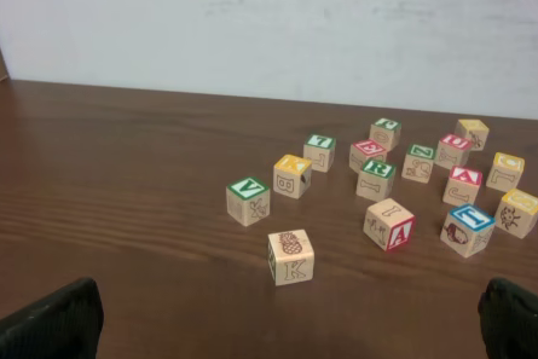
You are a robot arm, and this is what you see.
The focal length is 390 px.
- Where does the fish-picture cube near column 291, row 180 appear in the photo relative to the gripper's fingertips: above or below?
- above
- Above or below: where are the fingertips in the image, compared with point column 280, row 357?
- above
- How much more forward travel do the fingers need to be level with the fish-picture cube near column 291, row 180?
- 27.3 cm
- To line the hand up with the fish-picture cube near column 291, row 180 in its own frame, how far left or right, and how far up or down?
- 0.4 cm to the right and 11.6 cm down
